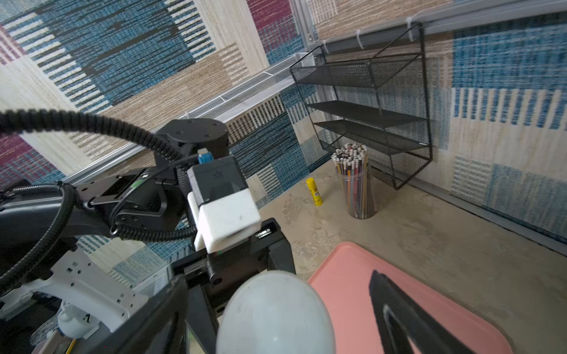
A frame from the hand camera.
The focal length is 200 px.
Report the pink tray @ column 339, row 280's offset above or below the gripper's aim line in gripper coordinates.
down: 12.5in
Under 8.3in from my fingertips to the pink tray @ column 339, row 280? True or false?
false
